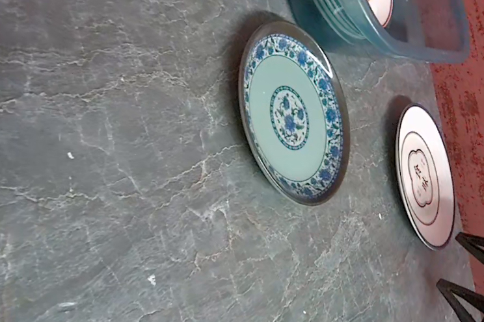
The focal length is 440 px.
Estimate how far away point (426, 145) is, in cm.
62.0
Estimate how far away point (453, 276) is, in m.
0.627
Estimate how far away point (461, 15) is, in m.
0.639
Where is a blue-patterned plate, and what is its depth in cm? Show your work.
Location: (291, 98)
Edge pixels: (275, 22), (312, 204)
Size in pixels = √((312 - 275)² + (204 - 22)²) = 186 px
Actual size ≈ 15.0 cm
Distance from the camera = focal length × actual size / size in pixels = 440 × 15.0 / 186 = 35.5 cm
